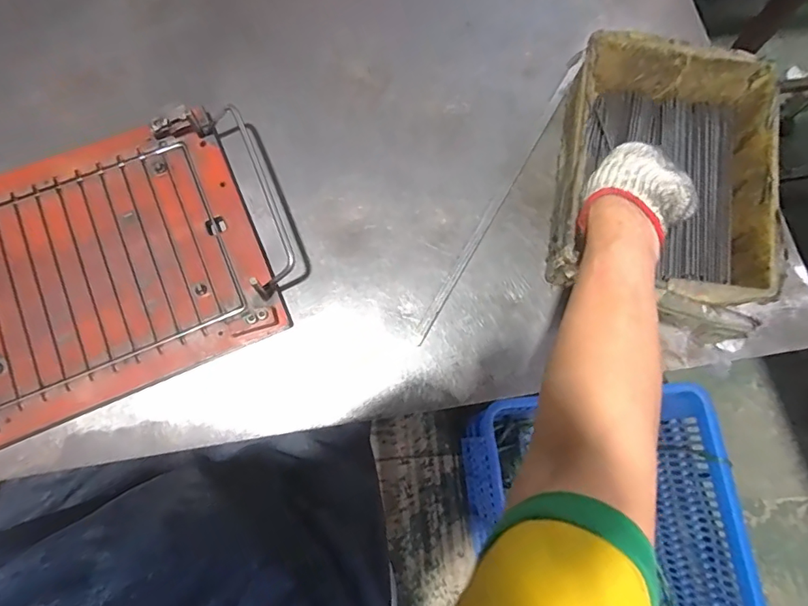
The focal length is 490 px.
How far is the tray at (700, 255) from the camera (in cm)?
45.8
